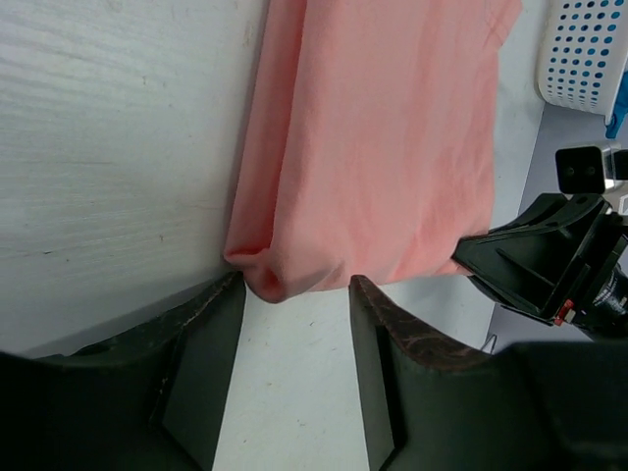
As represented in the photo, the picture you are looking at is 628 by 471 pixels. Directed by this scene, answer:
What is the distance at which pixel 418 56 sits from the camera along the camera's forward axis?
193 mm

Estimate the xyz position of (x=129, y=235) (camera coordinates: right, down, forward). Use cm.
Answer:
(-5.3, -0.1, 11.4)

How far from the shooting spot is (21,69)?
84 mm

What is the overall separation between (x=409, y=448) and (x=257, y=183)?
9.8 cm

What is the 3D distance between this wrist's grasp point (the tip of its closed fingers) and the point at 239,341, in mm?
40

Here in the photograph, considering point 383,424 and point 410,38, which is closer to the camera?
point 383,424

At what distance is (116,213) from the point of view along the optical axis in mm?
109

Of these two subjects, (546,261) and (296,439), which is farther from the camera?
(546,261)

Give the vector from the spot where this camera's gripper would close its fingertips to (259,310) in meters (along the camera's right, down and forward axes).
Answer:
(-0.016, 0.015, 0.021)

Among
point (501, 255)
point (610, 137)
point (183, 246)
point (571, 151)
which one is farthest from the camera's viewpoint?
point (610, 137)

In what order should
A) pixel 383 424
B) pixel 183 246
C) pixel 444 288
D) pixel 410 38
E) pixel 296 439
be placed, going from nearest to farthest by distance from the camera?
1. pixel 383 424
2. pixel 183 246
3. pixel 410 38
4. pixel 296 439
5. pixel 444 288

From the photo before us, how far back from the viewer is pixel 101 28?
9.4 centimetres

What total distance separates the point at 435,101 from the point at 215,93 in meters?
0.142

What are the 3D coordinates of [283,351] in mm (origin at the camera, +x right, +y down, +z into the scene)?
(-12, 56, 193)

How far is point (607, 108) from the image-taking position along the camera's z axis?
1.488ft

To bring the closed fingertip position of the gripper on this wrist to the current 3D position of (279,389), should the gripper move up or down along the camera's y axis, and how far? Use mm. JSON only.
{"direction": "down", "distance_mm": 61}

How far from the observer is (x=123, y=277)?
0.380 ft

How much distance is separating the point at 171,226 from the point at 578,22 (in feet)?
1.690

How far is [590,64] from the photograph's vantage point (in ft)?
1.413

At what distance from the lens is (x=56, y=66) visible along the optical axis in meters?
0.089

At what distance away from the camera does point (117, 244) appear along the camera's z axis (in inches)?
4.41

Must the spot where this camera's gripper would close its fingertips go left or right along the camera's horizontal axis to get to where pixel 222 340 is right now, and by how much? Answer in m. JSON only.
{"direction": "left", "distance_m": 0.021}

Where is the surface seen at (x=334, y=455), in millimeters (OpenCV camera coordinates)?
(20, 157, 278)

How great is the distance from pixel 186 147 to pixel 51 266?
51mm

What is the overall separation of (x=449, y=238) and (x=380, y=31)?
145 mm

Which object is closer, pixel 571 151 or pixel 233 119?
pixel 233 119

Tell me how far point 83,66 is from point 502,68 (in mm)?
377
